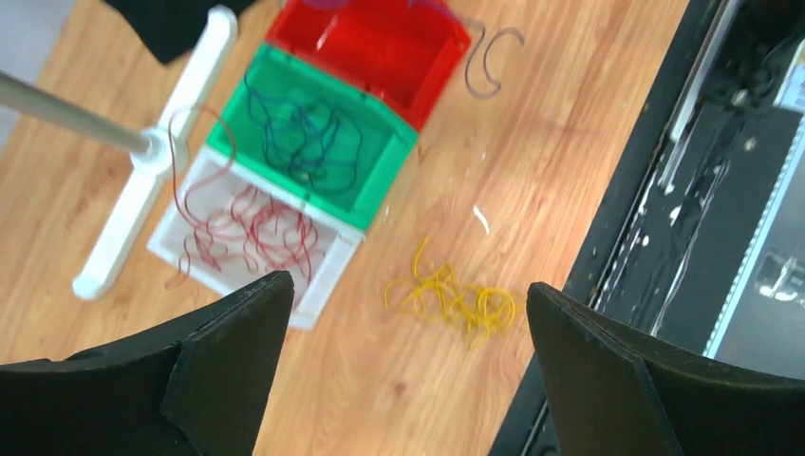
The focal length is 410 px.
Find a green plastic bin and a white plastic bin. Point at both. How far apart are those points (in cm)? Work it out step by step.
Green plastic bin: at (342, 189), depth ≈ 47.0 cm
White plastic bin: at (244, 265), depth ≈ 47.1 cm
Difference across the image ≈ 14.3 cm
Depth difference = 47.1 - 47.0 = 0.1 cm
Total distance = √(difference across the image² + depth difference²) = √(14.3² + 0.1²) = 14.3 cm
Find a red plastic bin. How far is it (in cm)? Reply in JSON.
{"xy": [389, 45], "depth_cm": 48.1}
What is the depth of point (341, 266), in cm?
43.4
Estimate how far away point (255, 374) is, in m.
0.12
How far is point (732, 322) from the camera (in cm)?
42.2
